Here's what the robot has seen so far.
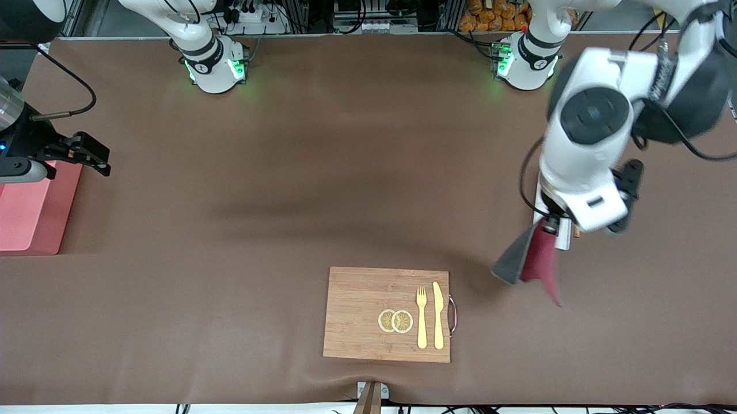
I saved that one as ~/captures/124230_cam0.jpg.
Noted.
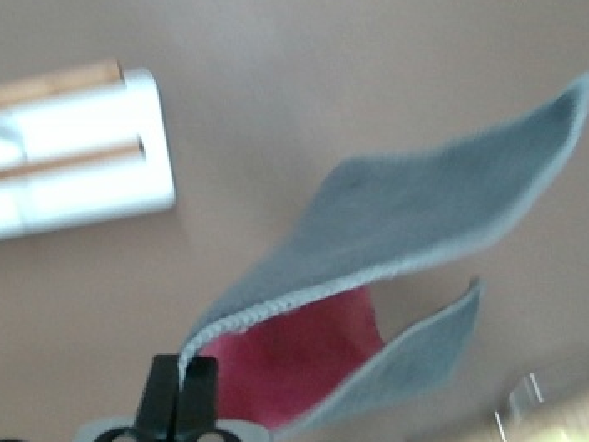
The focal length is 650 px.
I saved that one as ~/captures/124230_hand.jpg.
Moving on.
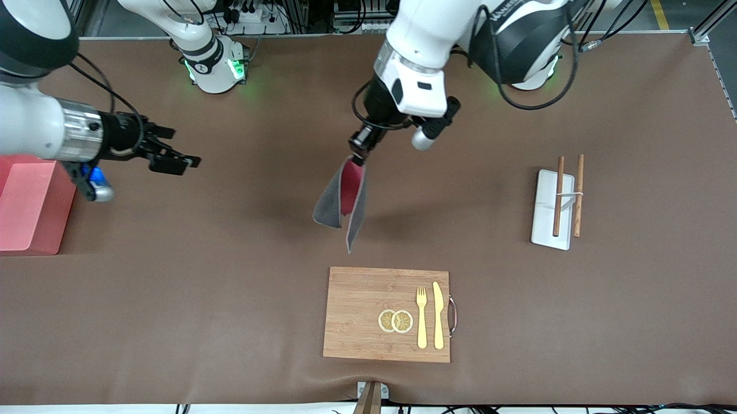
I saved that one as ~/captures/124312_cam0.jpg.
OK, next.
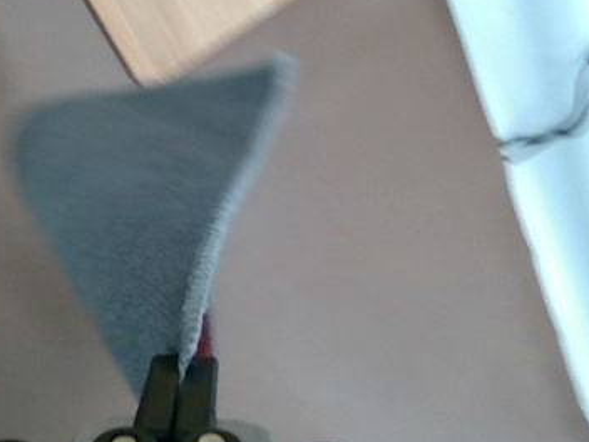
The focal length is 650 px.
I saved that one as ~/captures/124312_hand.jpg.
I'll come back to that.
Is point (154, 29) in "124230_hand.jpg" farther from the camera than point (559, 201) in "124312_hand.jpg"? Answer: Nope
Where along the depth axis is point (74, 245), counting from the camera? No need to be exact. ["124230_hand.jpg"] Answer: About 51 centimetres
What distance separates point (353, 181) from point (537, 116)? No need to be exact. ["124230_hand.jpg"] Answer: About 7 centimetres
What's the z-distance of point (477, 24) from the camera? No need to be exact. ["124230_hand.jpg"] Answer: About 52 centimetres
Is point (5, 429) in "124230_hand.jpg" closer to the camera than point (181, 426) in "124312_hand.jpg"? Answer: Nope
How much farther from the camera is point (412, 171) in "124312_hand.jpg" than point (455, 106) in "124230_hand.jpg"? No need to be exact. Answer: 29 centimetres
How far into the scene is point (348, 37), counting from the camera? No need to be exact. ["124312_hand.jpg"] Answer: About 68 centimetres
